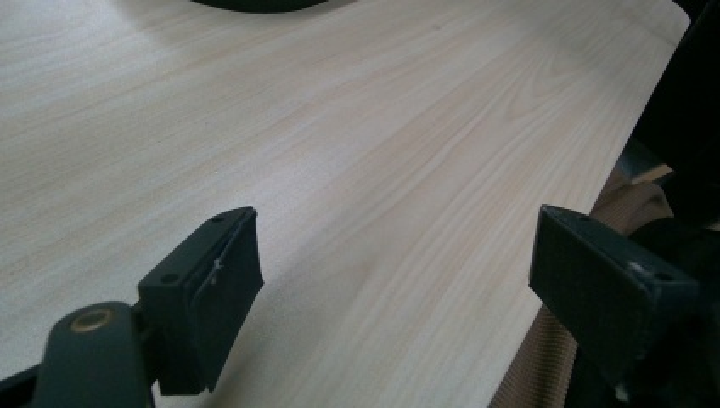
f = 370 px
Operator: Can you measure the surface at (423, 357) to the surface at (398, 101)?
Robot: It's about 5.2 inches.
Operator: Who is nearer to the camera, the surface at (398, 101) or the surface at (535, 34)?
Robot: The surface at (398, 101), I think.
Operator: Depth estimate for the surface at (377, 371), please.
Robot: 5.3 inches from the camera.
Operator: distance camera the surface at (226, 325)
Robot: About 3.1 inches from the camera.
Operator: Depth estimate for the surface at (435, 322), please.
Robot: The camera is 5.9 inches from the surface at (435, 322).
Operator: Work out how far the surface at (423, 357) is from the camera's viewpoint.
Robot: That's 5.6 inches.
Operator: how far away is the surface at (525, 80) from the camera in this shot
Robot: The depth is 10.2 inches.
